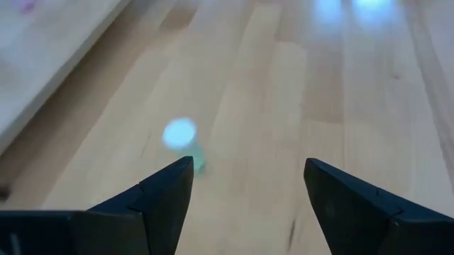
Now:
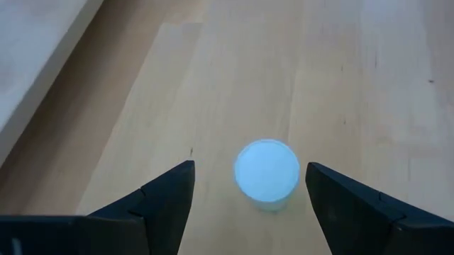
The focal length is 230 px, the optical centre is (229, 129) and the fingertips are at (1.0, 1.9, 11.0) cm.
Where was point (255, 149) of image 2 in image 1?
[175, 125]
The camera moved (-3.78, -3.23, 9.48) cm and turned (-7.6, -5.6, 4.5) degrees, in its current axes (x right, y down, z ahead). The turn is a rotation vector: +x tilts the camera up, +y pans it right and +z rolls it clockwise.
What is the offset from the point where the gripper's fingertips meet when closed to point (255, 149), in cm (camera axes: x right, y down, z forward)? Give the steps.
Same point in image 1: (175, 125)
Lens distortion: small
Without the rotation = (175, 125) rotated by (7.6, 5.6, -4.5) degrees = (197, 98)
Disparity in x = 197 − 255 = -58 px
Pixels from centre = 197 − 229 = -32 px
Depth = (focal length × move right − pixels from centre × move ahead) ÷ disparity = (230 × (-3.78) − (-32) × 9.48) ÷ (-58) = (-869.4 − (-303.36)) ÷ (-58) = -566.04 ÷ (-58) = 9.8 cm
Right of the camera = (x − centre x) × depth ÷ focal length = (255 − 229) × 9.8 ÷ 230 = 1.1 cm
Down from the camera = (y − centre y) × depth ÷ focal length = (149 − 129) × 9.8 ÷ 230 = 0.9 cm
From the fingertips = (right, down, depth) − fingertips = (1.1, 0.9, 9.8) − (1.0, 1.9, 11.0) = (0.1, -1.0, -1.2) cm
If I closed now, would that point be between the fingertips? maybe
